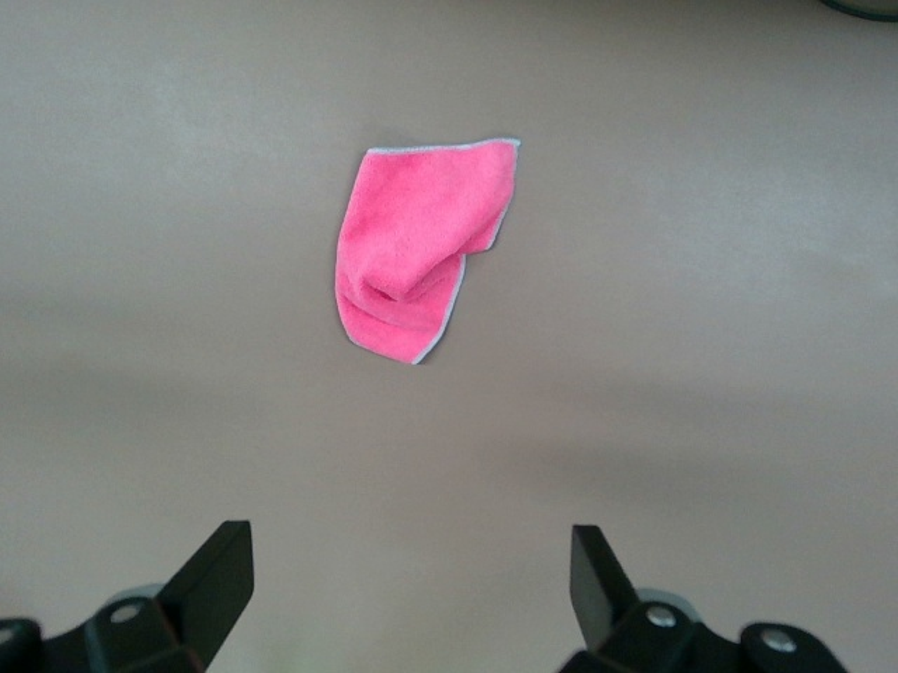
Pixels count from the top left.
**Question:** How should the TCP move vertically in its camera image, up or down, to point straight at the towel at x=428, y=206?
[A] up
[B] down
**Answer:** [A]

